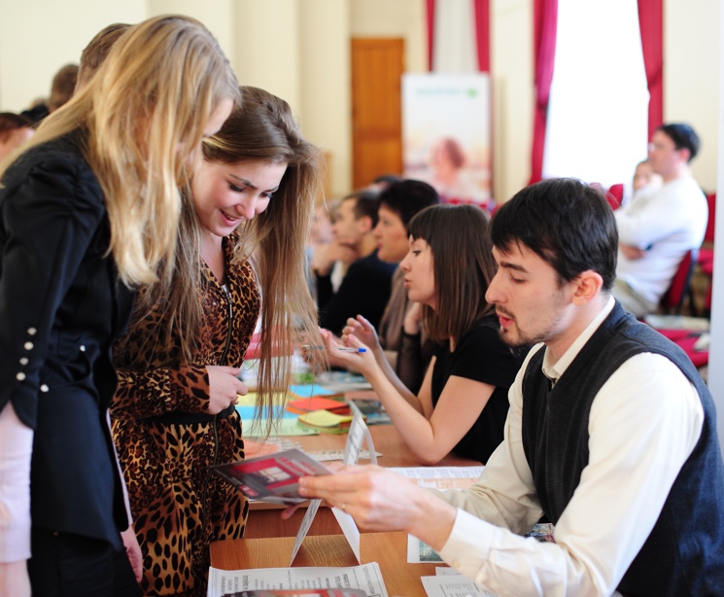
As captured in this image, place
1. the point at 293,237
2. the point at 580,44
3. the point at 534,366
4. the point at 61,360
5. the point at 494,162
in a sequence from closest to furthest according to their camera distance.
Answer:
the point at 61,360, the point at 534,366, the point at 293,237, the point at 580,44, the point at 494,162

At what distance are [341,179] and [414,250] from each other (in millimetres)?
7179

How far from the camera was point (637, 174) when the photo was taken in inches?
244

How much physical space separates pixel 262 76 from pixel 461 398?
7423 millimetres

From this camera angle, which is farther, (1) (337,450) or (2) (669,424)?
(1) (337,450)

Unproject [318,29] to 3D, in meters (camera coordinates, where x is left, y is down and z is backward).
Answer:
(0.49, -3.03, -9.42)

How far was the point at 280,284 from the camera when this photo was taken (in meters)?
1.96

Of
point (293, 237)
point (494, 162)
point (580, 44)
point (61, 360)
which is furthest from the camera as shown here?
point (494, 162)

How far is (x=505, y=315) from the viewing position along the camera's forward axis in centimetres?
153

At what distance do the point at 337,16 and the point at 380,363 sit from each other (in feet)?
25.0

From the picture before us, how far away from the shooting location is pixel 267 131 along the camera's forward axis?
1707mm

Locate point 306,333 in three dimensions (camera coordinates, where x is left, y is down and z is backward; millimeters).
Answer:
(140, 87, -2105)

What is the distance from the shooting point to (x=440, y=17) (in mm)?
9492

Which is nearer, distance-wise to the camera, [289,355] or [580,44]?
[289,355]

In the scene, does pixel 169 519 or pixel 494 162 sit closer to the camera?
pixel 169 519

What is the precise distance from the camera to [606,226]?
4.65 ft

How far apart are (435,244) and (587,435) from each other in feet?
3.58

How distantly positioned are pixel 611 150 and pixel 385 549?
6069 mm

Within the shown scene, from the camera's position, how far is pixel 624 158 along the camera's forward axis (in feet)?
22.5

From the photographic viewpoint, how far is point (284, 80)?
9.03 meters

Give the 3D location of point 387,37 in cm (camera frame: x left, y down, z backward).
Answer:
(-30, -306, -979)

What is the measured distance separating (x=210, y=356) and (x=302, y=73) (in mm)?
8133

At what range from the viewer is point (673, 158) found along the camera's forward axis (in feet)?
17.2
